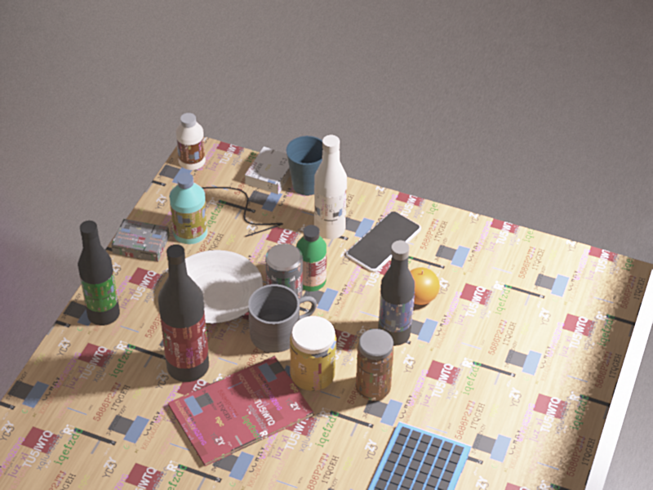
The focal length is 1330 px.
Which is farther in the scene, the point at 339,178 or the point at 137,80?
the point at 137,80

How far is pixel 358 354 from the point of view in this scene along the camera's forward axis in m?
2.244

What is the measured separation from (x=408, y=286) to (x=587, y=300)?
39.0cm

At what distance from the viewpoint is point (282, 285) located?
2.388 m

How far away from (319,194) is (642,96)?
66.47 inches

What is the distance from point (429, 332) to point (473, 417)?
0.649 feet

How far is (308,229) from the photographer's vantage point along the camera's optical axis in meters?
2.404

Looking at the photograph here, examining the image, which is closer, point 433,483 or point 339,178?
point 433,483

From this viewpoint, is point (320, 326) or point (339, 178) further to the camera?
point (339, 178)

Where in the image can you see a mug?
(275, 316)

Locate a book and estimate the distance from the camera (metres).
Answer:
(240, 410), 2.287 metres

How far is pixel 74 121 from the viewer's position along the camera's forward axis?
3.767m

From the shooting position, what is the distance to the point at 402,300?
7.559 ft

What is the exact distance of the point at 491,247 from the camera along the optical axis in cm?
256.3

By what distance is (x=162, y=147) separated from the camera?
145.58 inches

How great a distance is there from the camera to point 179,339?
7.379ft

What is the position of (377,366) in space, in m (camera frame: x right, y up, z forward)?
(0.086, -0.203, 2.236)

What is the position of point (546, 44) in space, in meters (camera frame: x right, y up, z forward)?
(0.664, 0.605, 4.019)

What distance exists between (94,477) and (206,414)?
215 millimetres
